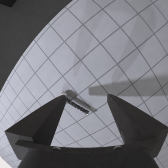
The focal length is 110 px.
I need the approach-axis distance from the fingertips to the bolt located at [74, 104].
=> Approximately 2.3 cm
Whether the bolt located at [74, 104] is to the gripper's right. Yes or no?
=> No
